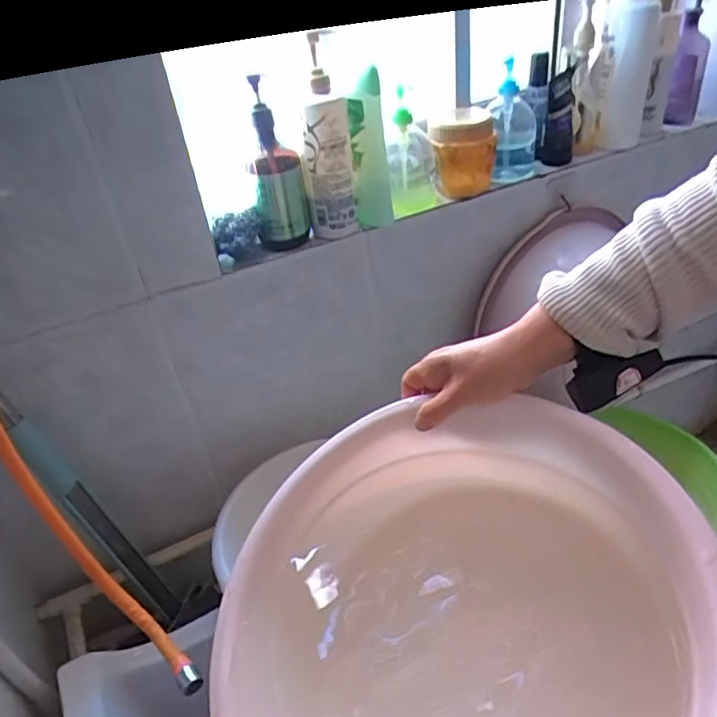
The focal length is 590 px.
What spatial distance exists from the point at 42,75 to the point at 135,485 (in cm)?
51.7

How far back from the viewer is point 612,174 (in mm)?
968

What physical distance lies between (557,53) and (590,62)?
56 millimetres

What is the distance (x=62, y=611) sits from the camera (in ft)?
2.789

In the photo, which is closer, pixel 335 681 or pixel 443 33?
pixel 335 681

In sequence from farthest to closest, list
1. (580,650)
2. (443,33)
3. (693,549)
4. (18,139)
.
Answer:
(443,33)
(18,139)
(580,650)
(693,549)

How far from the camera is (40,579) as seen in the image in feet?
2.810

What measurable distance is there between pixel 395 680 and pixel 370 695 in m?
0.024

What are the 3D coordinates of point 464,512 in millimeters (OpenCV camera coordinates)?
(103, 150, 572)

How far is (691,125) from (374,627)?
99.8 cm

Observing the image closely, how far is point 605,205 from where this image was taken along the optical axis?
97.9 centimetres

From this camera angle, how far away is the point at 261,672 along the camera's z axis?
455mm

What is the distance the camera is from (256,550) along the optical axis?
502 millimetres

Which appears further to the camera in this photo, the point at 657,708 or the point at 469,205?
the point at 469,205

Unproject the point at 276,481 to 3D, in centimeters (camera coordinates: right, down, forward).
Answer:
(-11.9, 17.8, 85.3)

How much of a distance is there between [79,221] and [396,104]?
1.414ft

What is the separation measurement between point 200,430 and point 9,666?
0.348m

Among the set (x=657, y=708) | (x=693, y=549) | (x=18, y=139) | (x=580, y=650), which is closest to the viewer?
(x=693, y=549)

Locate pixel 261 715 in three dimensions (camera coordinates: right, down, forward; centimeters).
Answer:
(-7.1, 26.2, 43.2)

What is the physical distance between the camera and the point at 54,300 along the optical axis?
67.0 centimetres

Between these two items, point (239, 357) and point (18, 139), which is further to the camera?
point (239, 357)

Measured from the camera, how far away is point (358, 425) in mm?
522

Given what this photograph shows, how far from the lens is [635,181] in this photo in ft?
3.240
